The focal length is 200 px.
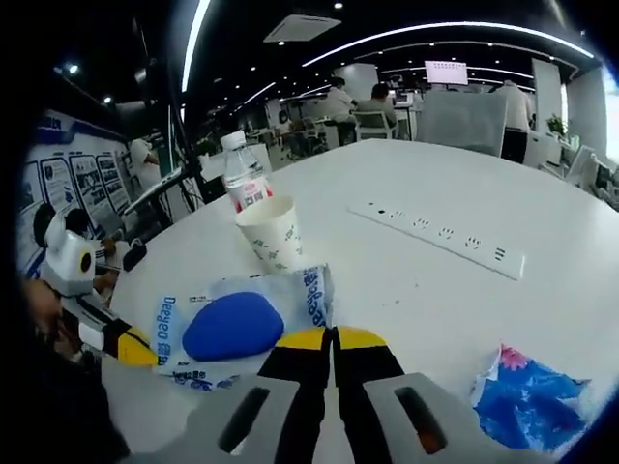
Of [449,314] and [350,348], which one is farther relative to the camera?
[449,314]

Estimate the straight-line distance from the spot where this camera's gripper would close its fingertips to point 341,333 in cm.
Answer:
2.9

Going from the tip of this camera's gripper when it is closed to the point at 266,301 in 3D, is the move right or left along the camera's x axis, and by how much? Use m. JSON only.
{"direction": "left", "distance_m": 0.074}

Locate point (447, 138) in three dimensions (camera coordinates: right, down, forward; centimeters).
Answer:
(54.3, -44.1, 73.5)

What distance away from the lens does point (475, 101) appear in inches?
22.14

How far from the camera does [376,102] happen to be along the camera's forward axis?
223.1 centimetres

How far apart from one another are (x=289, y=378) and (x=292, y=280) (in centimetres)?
15.1

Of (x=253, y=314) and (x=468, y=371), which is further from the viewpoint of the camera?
(x=253, y=314)

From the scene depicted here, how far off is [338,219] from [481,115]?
815 millimetres

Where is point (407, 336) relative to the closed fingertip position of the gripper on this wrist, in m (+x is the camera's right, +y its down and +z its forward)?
(0.062, 0.036, 0.032)

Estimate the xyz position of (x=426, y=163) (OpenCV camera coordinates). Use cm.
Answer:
(28.7, -21.0, 52.0)

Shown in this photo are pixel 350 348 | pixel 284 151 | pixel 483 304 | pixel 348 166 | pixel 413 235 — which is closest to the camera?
pixel 350 348

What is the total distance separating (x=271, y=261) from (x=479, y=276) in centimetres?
25.2

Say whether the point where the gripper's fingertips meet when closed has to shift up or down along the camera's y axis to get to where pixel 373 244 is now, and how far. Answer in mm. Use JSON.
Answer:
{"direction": "up", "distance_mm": 45}

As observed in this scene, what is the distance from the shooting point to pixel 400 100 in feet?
9.08

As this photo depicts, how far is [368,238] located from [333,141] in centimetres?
392.6

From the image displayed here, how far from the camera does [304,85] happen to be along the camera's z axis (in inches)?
178.47

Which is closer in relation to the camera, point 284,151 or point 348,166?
point 348,166

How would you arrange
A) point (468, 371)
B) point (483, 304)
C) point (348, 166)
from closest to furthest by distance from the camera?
1. point (468, 371)
2. point (483, 304)
3. point (348, 166)

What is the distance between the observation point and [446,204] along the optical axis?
323 millimetres

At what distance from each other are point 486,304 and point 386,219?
200mm

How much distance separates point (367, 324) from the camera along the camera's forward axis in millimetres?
180

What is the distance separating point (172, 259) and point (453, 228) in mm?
539

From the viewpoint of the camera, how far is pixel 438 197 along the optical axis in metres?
0.35

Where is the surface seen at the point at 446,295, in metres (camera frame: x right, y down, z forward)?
(0.126, 0.062, 0.184)

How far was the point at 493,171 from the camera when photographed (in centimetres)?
42.6

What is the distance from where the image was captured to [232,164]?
0.789 feet
